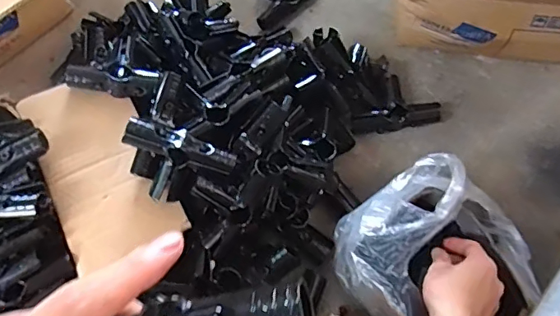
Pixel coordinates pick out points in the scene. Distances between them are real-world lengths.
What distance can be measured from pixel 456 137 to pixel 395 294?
0.29 m

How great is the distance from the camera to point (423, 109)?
749 mm

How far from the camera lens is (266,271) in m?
0.62

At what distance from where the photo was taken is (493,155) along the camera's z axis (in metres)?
0.75

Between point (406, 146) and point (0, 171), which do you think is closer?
point (0, 171)

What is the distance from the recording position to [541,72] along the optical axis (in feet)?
2.66

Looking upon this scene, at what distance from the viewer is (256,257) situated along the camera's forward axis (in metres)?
0.64

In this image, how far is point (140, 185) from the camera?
604 millimetres

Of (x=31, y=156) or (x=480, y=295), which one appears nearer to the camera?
(x=480, y=295)

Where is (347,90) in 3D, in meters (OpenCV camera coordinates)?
(0.101, -0.102, 0.746)

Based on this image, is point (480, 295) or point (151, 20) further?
point (151, 20)

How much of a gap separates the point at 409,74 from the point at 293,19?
217mm

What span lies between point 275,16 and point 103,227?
448 mm

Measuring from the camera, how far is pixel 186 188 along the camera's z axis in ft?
1.95

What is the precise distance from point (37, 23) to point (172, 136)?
16.56 inches

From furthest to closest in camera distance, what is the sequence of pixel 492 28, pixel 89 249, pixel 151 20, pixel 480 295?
1. pixel 151 20
2. pixel 492 28
3. pixel 89 249
4. pixel 480 295

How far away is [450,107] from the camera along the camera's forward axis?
0.78 m

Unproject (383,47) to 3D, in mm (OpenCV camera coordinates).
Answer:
(176, -190, 841)

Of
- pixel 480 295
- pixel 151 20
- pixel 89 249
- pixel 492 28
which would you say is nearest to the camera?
pixel 480 295

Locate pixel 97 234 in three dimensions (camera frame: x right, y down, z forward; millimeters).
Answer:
(-216, 89, 589)

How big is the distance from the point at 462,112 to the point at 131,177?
1.645 ft

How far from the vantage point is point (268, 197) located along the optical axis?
58.6 cm

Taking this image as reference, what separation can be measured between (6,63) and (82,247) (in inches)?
17.25
